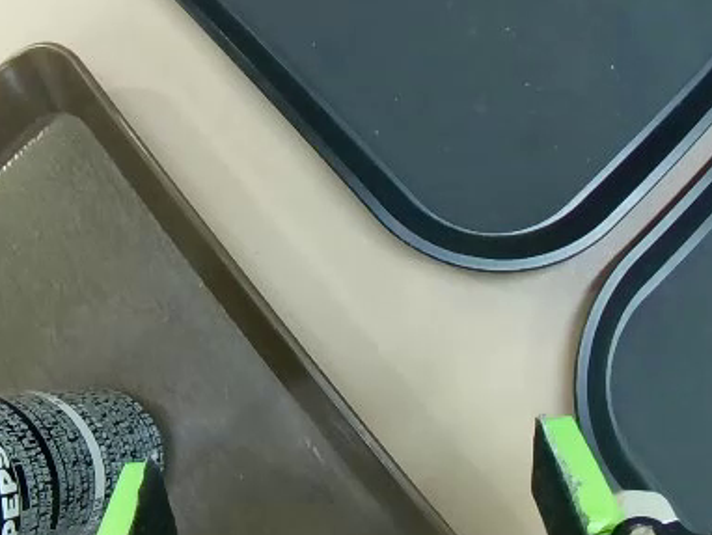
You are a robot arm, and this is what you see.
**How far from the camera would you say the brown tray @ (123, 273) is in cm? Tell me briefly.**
Somewhere near 25.5cm.

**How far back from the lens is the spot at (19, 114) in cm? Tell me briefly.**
26.1cm from the camera.

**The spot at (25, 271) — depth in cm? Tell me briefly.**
Maybe 26.0cm.

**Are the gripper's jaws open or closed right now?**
Open

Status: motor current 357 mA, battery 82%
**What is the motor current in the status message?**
357 mA

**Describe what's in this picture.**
A gripper with bright green tips is held over a pale surface with a brown tray holding a black-and-white patterned cylinder on the left and two dark trays on the right.

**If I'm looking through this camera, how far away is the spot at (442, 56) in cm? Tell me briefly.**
25.1cm.

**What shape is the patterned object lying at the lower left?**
Cylindrical

